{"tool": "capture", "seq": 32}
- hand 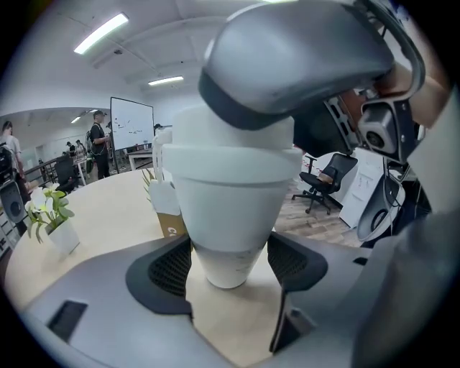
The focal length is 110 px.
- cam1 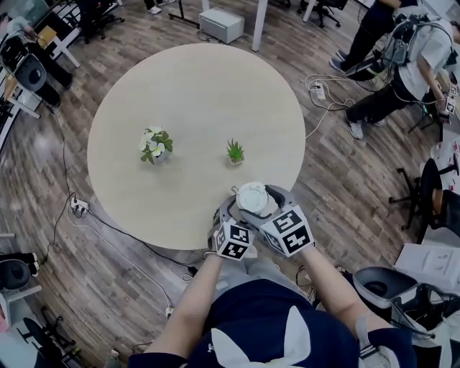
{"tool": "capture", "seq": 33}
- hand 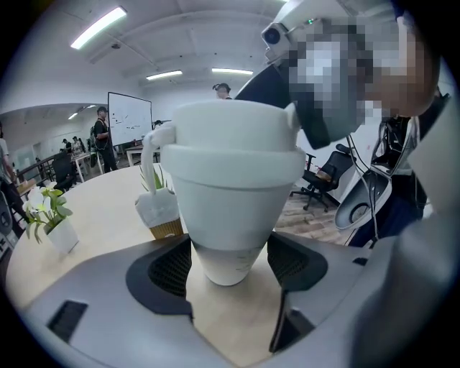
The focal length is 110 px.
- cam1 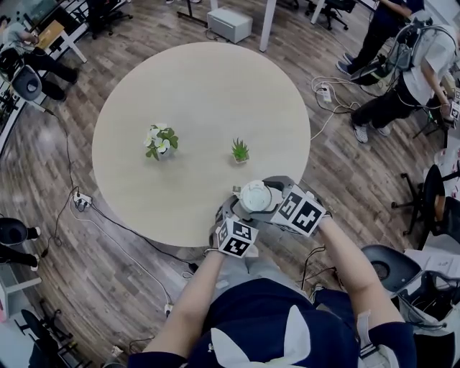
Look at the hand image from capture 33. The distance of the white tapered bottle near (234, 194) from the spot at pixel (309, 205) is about 81 in.
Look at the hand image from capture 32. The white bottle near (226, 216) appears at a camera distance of 2 in.
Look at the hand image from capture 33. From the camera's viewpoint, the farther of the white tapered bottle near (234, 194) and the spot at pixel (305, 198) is the spot at pixel (305, 198).
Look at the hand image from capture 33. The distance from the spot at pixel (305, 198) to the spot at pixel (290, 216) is 28 in.
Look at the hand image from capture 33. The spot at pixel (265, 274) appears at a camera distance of 5 in.
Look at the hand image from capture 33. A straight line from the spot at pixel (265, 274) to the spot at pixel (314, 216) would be 68 in long.
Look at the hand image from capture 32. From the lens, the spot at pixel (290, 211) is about 59 in away.
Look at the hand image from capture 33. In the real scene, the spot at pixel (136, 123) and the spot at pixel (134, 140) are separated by 15 in, point to point.
